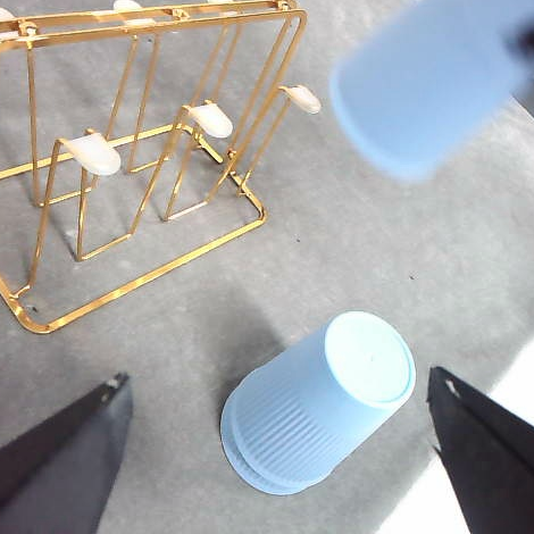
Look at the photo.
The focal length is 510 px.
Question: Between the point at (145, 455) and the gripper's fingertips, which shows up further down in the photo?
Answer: the point at (145, 455)

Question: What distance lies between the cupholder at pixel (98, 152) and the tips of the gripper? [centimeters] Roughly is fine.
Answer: about 18 cm

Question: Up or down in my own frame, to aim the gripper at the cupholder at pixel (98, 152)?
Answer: up

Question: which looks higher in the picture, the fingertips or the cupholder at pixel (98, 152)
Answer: the cupholder at pixel (98, 152)

